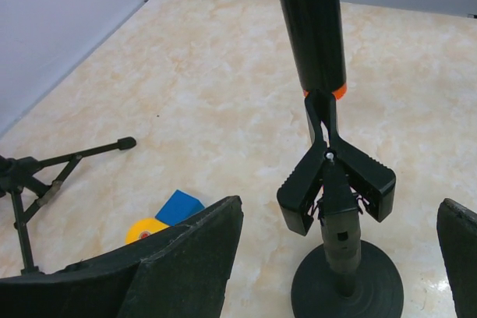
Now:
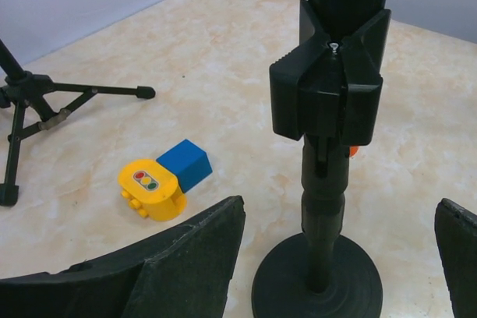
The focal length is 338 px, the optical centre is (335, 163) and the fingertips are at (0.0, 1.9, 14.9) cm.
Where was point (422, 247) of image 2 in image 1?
[411, 246]
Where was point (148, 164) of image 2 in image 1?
[149, 223]
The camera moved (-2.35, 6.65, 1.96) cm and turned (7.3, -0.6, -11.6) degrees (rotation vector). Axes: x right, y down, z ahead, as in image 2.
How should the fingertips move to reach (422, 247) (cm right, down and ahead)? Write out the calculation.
Same point in image 1: (411, 246)
Lens distortion: small
Corrected for the turn = (411, 246) rotated by (-7.3, 0.6, 11.6) degrees = (395, 308)
Shift in y = 308 - 247 = 61 px
Pixels from centre = 308 - 163 = 145 px
Depth = (focal length · move down - pixels from centre · move ahead) / shift = (338 · 6.65 - 145 · 1.96) / 61 = (2247.7 - 284.2) / 61 = 1963.5 / 61 = 32.2 cm
Right of the camera = (x - centre x) · depth / focal length = (422 - 335) · 32.2 / 338 = 8.3 cm
Down from the camera = (y - centre y) · depth / focal length = (247 - 163) · 32.2 / 338 = 8.0 cm
From the fingertips = (right, down, depth) - fingertips = (8.3, 8.0, 32.2) - (0.0, 1.9, 14.9) = (8.3, 6.1, 17.3) cm
Between the fingers? no
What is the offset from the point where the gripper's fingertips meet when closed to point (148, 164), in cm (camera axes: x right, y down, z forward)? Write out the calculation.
Same point in image 1: (149, 223)
Lens distortion: small
Corrected for the turn = (149, 223) rotated by (-7.3, 0.6, 11.6) degrees = (136, 228)
Shift in y = 228 - 164 = 64 px
Pixels from centre = 228 - 163 = 65 px
Depth = (focal length · move down - pixels from centre · move ahead) / shift = (338 · 6.65 - 65 · 1.96) / 64 = (2247.7 - 127.4) / 64 = 2120.3 / 64 = 33.1 cm
Right of the camera ≈ -18.5 cm
Down from the camera ≈ 0.0 cm
From the fingertips = (right, down, depth) - fingertips = (-18.5, 0.0, 33.1) - (0.0, 1.9, 14.9) = (-18.5, -1.9, 18.2) cm
Between the fingers? no
